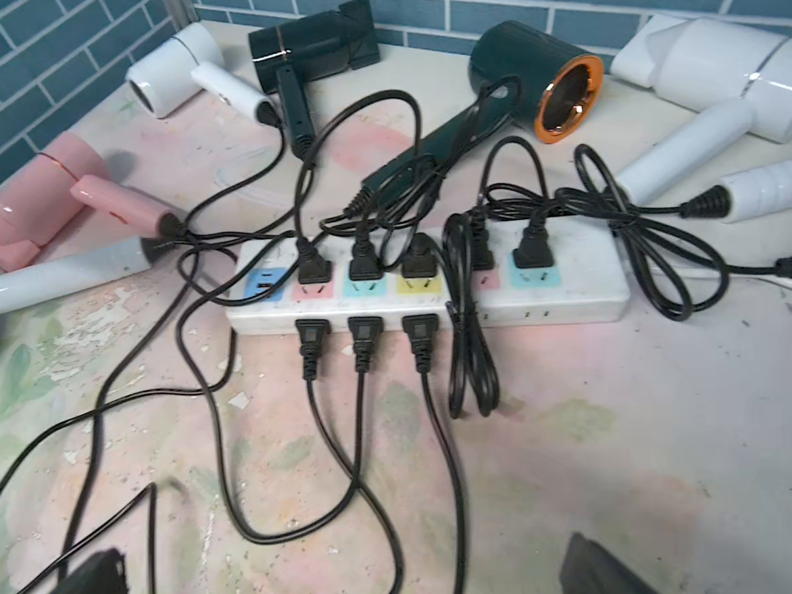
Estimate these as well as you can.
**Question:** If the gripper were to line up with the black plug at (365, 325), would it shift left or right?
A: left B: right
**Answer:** B: right

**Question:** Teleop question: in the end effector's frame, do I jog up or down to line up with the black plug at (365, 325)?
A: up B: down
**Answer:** B: down

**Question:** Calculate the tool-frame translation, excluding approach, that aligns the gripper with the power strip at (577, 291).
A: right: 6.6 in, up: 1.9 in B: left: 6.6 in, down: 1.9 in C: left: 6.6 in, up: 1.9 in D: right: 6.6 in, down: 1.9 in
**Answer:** D: right: 6.6 in, down: 1.9 in

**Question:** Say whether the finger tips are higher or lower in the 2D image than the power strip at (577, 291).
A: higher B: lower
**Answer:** B: lower

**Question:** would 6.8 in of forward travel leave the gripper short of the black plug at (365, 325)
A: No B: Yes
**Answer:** B: Yes

